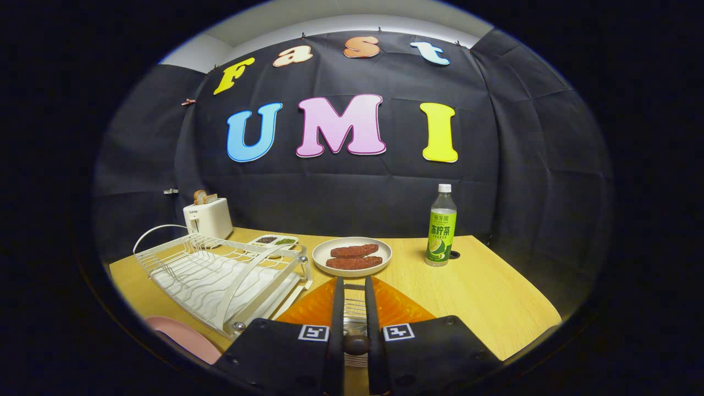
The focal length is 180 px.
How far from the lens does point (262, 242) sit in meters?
0.51

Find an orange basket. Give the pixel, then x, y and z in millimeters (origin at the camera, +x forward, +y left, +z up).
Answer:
[401, 311], at (87, -27, -72)

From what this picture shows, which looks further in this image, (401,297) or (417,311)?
(401,297)

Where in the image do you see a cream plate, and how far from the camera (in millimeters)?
(352, 245), 498 millimeters

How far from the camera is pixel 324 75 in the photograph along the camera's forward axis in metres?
0.59

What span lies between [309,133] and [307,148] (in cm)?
7.1

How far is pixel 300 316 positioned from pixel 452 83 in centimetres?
99.9

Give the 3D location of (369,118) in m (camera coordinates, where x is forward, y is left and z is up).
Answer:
(0.620, -0.049, 0.385)

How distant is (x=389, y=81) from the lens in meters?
0.58

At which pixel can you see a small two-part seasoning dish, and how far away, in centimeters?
[274, 240], 52.6 centimeters

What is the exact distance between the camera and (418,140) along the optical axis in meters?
0.63

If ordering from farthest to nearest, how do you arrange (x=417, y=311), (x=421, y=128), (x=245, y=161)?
1. (x=245, y=161)
2. (x=421, y=128)
3. (x=417, y=311)

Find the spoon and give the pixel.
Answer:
(356, 344)

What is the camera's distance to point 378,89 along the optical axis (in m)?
0.60

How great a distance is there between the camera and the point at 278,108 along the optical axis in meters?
0.62

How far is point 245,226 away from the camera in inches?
28.80

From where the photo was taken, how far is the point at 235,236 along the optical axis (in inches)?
23.02

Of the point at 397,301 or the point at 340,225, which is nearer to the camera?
the point at 397,301

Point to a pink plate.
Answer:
(181, 335)

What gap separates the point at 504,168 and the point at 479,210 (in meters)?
0.26

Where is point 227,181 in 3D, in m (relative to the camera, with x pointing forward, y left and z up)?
(0.696, 0.618, 0.130)

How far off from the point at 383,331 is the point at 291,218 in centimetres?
70.1

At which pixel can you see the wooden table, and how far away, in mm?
[495, 291], 218 mm
